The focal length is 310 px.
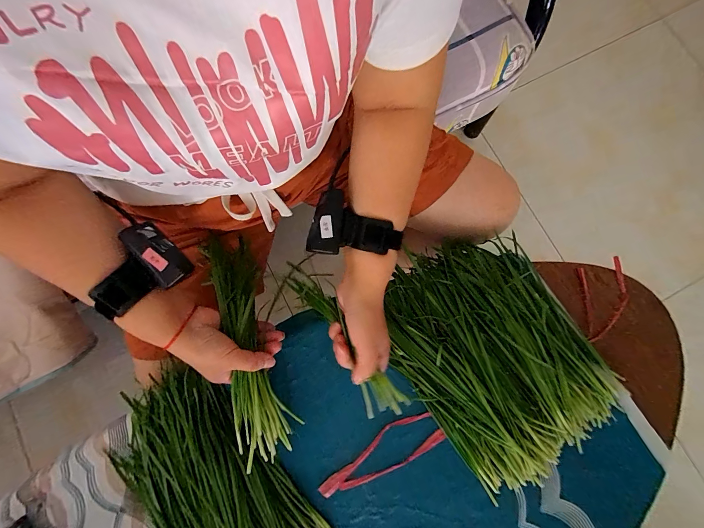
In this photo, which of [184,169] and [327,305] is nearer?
[184,169]

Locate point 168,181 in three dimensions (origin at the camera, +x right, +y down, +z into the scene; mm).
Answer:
(-141, -63, 235)

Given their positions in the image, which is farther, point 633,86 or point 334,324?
point 633,86

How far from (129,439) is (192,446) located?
107 millimetres

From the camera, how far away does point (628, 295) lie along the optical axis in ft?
1.508

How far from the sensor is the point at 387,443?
43.0cm

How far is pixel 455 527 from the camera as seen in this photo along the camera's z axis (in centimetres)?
41.2

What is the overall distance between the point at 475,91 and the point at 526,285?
16.23 inches

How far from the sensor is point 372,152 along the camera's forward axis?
30.3 centimetres

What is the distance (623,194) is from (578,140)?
0.318 meters

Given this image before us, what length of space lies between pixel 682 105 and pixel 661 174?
11.30 inches

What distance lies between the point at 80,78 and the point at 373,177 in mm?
223

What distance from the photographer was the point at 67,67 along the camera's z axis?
148 millimetres

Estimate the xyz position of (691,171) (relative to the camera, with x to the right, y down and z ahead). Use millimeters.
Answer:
(1214, -332, 1093)

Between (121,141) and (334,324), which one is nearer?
(121,141)

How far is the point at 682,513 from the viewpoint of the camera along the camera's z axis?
83.1 cm

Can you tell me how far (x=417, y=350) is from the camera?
17.01 inches

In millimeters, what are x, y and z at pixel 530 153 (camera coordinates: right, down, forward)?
(768, -477, 1319)

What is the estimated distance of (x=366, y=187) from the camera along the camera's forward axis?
12.44 inches

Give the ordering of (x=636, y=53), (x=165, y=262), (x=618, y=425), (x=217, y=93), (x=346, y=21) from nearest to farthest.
1. (x=346, y=21)
2. (x=217, y=93)
3. (x=165, y=262)
4. (x=618, y=425)
5. (x=636, y=53)

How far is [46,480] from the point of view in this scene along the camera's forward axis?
41.2cm

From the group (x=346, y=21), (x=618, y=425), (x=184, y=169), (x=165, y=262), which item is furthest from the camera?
(x=618, y=425)

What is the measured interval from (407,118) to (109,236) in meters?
0.316
